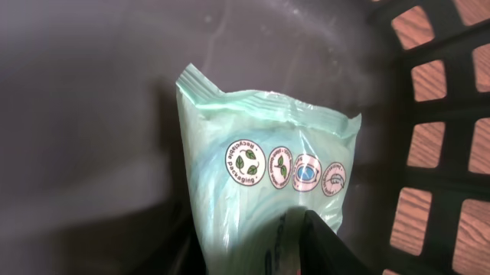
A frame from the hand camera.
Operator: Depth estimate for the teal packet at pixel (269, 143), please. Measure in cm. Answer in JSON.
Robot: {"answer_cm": 7.8}
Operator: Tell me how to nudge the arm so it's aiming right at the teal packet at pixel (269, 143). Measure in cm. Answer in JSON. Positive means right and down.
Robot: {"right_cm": 0.8, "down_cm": -3.6}
